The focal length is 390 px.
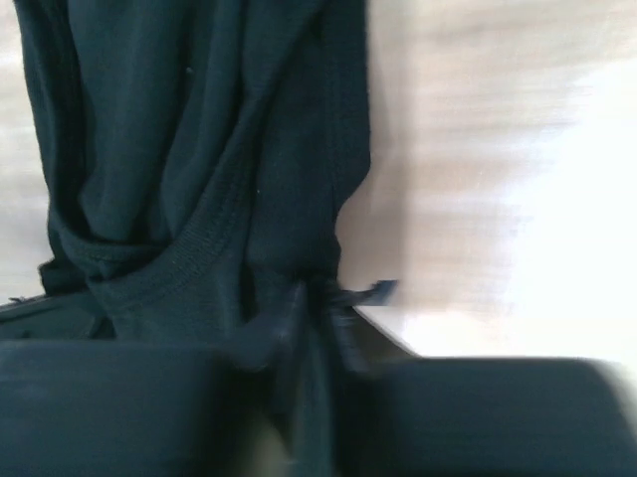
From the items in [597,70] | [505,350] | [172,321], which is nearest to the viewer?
[597,70]

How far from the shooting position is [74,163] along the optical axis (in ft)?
0.535

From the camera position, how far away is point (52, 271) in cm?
18.1

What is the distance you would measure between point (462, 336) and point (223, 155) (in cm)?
10.9

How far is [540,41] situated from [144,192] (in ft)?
0.472

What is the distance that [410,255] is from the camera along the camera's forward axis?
14.0 cm

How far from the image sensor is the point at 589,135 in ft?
0.366

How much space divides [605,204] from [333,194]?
0.273ft

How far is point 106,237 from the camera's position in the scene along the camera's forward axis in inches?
6.50

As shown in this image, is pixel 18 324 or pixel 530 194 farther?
pixel 18 324

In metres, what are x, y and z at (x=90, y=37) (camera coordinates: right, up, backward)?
(-0.083, 0.073, -0.140)

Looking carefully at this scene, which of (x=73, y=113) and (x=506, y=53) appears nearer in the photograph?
(x=506, y=53)

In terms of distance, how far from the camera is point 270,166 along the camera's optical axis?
13.4 cm

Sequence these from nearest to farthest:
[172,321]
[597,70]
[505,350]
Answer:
[597,70] → [505,350] → [172,321]

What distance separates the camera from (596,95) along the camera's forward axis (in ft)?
0.354

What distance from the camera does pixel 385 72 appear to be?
122mm

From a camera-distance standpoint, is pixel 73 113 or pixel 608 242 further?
pixel 73 113

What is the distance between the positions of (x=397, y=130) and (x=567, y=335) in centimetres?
9.1

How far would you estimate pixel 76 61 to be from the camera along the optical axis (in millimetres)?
149

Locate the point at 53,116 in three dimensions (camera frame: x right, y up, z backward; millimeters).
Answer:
(-106, 48, -154)

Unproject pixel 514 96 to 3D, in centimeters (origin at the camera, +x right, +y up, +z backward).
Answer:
(5.7, 4.2, -11.4)
